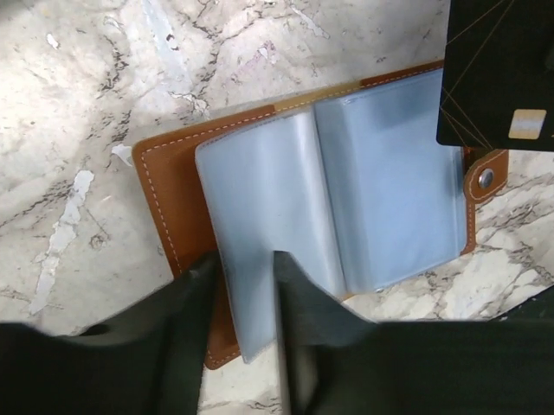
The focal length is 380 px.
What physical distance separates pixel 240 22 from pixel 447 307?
0.192 m

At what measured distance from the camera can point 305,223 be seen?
0.164 m

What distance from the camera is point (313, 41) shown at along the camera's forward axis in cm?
15.6

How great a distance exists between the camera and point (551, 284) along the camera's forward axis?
0.250 meters

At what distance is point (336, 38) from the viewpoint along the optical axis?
15.9cm

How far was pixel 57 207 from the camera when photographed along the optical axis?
14.0 centimetres

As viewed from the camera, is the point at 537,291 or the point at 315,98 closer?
the point at 315,98

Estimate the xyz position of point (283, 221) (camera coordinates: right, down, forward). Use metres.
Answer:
(0.003, 0.006, 0.157)

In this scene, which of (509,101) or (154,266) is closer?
(509,101)

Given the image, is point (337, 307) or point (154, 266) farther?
point (154, 266)

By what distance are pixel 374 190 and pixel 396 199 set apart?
0.013m

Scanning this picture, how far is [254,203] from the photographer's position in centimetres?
14.7

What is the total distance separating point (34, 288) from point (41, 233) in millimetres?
24

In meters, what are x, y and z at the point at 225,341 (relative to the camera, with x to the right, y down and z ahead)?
(-0.023, 0.059, 0.165)

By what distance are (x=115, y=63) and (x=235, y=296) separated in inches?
3.94

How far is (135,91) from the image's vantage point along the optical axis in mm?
139

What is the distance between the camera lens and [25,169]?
13.3cm
